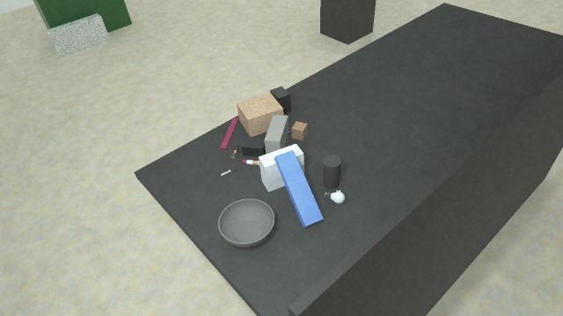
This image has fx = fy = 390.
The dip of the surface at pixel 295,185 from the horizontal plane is 32 deg.
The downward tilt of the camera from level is 43 deg.
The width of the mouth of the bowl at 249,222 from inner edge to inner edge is 13.4 centimeters.
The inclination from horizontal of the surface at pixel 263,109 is 1 deg.
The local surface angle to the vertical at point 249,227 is 90 deg.
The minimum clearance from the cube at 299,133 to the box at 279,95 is 10.3 centimeters.
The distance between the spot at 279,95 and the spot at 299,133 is 17.1 centimeters.
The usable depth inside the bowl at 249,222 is 4.5 centimeters.
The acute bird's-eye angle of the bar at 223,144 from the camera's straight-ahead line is 14 deg.
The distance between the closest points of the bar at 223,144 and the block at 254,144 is 6.2 centimeters.
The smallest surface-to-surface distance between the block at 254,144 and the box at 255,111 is 3.9 centimeters.
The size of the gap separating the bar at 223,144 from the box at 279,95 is 12.9 centimeters.
